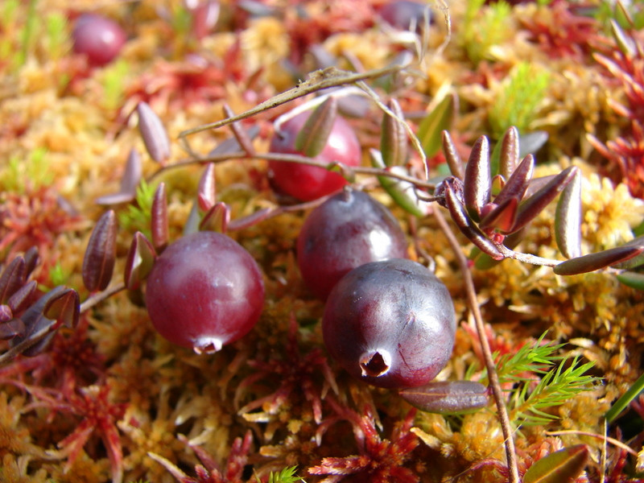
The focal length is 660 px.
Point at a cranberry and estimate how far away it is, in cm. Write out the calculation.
Position in the image: (390, 323)
Endpoints: (328, 297), (451, 348)
Size in pixels = √((451 − 328)² + (348 − 297)²) = 133 px
Actual size ≈ 1.1 cm
Depth = focal length × actual size ÷ size in pixels = 660 × 1.1 ÷ 133 = 5.5 cm
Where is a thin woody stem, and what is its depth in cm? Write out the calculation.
Position in the image: (291, 158)
Endpoints: (153, 173), (433, 185)
Size in pixels = √((433 − 153)² + (185 − 173)²) = 280 px
Actual size ≈ 3.0 cm
Depth = focal length × actual size ÷ size in pixels = 660 × 3.0 ÷ 280 = 7.1 cm
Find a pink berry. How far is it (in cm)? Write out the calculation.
Position in the image: (204, 291)
Endpoints: (163, 335), (244, 249)
Size in pixels = √((244 − 163)² + (335 − 249)²) = 118 px
Actual size ≈ 1.1 cm
Depth = focal length × actual size ÷ size in pixels = 660 × 1.1 ÷ 118 = 6.2 cm
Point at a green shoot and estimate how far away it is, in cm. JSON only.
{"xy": [550, 393], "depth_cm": 5.8}
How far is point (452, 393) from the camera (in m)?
0.059
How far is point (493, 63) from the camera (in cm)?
9.8
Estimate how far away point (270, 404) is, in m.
0.064
